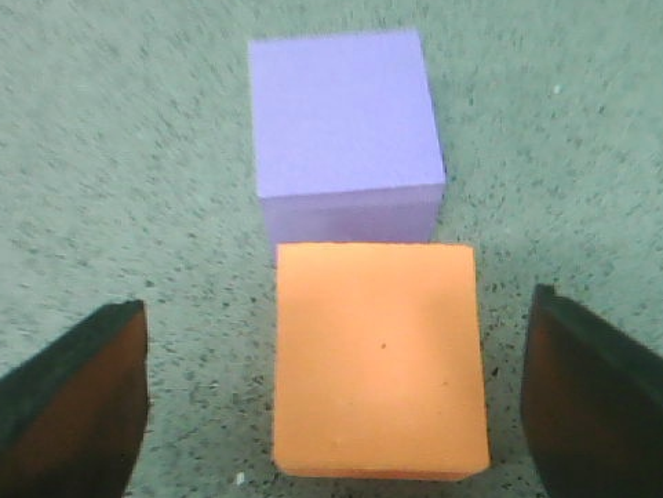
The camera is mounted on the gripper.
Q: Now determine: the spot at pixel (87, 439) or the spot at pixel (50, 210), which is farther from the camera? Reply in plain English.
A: The spot at pixel (50, 210).
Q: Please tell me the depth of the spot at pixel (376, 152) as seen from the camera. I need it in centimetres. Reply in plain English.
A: 21.7 centimetres from the camera.
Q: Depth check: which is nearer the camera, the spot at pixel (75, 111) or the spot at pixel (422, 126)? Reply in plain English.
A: It's the spot at pixel (422, 126).
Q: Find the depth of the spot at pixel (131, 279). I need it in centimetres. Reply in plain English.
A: I'd estimate 26.6 centimetres.
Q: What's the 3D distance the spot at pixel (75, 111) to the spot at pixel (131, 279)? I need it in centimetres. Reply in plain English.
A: 8.6 centimetres or so.
